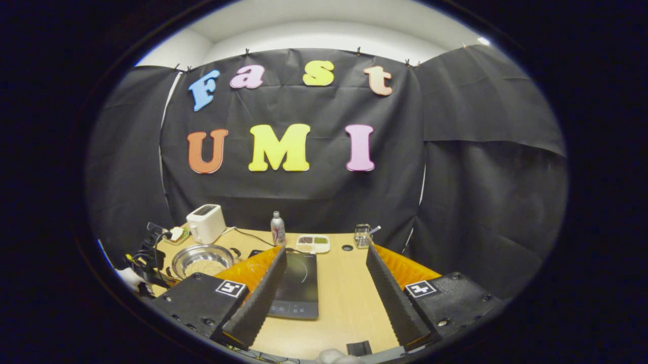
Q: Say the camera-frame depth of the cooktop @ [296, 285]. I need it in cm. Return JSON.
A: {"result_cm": 41.7}
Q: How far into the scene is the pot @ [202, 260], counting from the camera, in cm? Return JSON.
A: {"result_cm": 45.6}
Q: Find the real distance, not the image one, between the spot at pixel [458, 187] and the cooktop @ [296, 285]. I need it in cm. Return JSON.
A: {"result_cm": 83.0}
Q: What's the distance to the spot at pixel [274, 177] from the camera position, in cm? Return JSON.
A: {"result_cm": 86.7}
